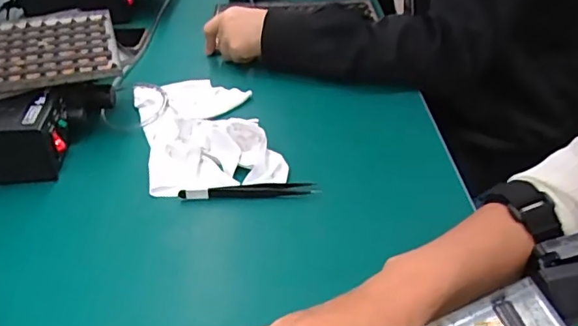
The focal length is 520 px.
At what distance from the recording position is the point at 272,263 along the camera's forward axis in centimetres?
41.7

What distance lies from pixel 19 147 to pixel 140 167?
0.109m

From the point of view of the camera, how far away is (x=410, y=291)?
309mm

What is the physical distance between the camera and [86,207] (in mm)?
458

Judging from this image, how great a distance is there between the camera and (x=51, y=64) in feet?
1.839

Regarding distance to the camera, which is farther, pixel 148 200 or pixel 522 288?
pixel 148 200

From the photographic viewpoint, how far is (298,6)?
2.901ft

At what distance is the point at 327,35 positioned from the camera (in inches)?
24.30

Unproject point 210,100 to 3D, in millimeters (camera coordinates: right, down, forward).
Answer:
(-93, -73, 618)

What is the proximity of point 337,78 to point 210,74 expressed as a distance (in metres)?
0.184

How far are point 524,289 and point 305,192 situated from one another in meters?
0.235

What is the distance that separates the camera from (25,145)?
478 millimetres

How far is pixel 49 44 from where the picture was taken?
60.7cm

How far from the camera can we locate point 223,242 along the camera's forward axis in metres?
0.426

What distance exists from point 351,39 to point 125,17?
43.3 cm

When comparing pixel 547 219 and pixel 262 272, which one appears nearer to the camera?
pixel 547 219

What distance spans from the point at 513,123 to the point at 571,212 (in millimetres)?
486

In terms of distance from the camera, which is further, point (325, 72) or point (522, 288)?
point (325, 72)

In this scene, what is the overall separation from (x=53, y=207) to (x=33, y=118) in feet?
0.288

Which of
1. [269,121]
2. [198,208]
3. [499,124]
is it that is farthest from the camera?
[499,124]

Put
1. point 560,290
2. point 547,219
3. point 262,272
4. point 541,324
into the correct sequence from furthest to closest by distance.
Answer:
point 262,272 → point 547,219 → point 560,290 → point 541,324

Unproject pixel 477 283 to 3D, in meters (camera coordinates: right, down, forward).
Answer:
(0.115, 0.074, 0.311)

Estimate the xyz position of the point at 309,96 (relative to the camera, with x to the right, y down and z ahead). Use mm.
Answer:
(25, -77, 617)
